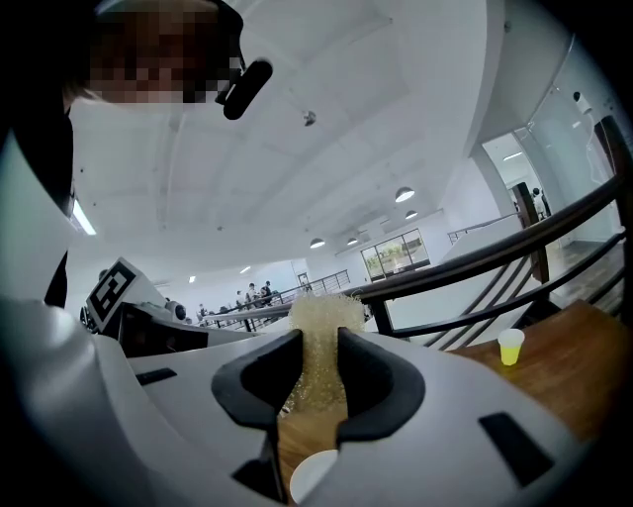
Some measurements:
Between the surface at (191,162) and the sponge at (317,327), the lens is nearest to the sponge at (317,327).
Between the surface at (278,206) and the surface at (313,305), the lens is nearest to the surface at (313,305).
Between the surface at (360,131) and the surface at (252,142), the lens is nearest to the surface at (252,142).
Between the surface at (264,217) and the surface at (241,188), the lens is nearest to the surface at (241,188).
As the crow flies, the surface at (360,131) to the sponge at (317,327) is 3.86 m.
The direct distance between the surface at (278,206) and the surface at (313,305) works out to 4.69 m.
